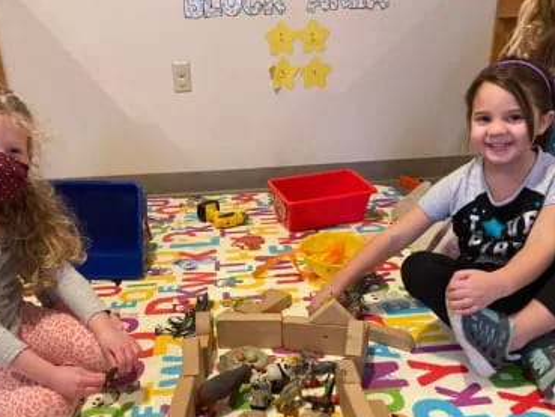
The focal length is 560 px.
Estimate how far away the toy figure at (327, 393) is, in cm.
81.7
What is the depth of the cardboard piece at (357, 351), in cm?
88.2
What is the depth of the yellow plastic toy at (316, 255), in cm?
127.3
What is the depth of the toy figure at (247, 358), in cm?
91.2
